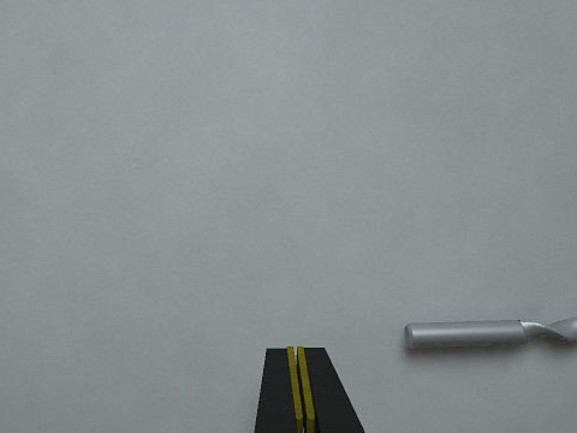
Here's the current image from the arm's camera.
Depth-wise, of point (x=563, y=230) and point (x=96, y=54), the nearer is point (x=96, y=54).
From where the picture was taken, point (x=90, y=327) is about 16.1 cm away.
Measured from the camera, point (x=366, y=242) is 16.0 cm away.
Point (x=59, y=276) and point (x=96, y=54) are 6.5 cm apart.
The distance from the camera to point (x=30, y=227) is 15.1 cm.
